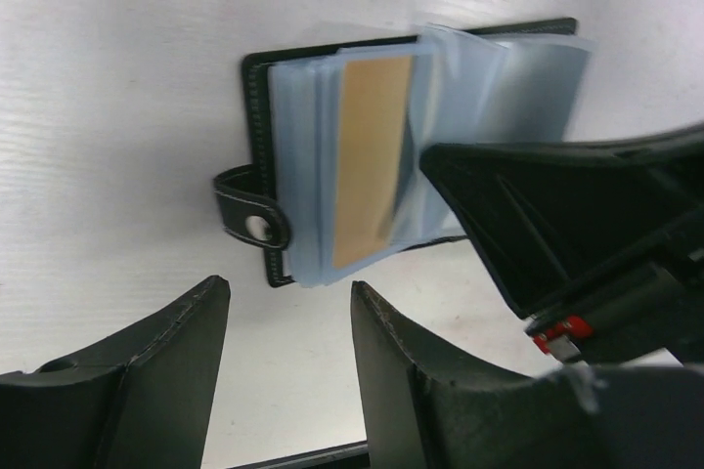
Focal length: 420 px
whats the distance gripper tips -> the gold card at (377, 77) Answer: 0.088m.
